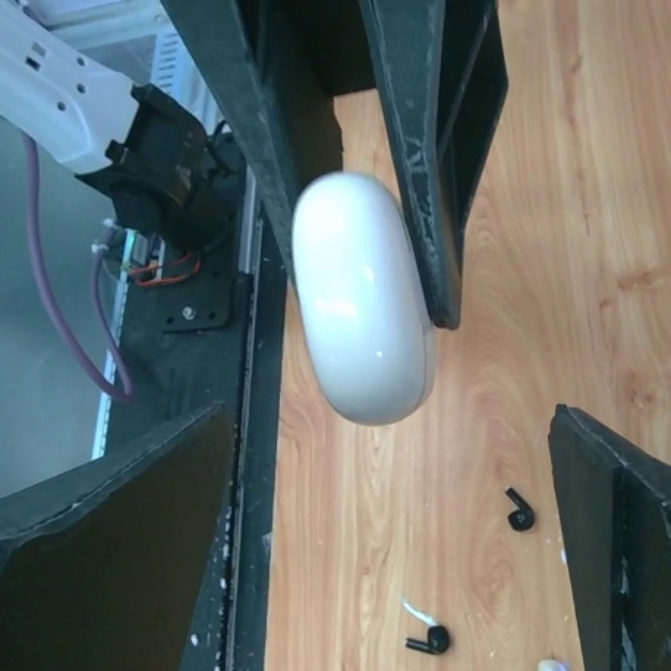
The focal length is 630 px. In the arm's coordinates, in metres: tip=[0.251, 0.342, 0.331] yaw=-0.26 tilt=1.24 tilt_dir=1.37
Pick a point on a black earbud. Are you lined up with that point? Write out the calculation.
Black earbud: pixel (525, 516)
Where the gripper would land if lowered vertically: (383, 423)
Offset right in the image ≈ 0.031 m
Offset up in the image ≈ 0.008 m (measured parallel to the ground, though from here the point appears below the landing spot)
Image right, in the arm's axes = (cos(yaw), sin(yaw)) = (cos(-0.26), sin(-0.26)) = (0.966, -0.257)
Image up, in the arm's axes = (-sin(yaw), cos(yaw)) = (0.257, 0.966)
Move = offset right × image right + offset up × image up = 0.031 × (0.966, -0.257) + 0.008 × (0.257, 0.966) = (0.032, 0.000) m
Goal = tip + move = (0.251, 0.342) + (0.032, 0.000) = (0.283, 0.342) m
Length of the move = √(0.032² + 0.000²) = 0.032 m
Lined up (within 0.02 m)? 0.032 ≥ 0.02, so no
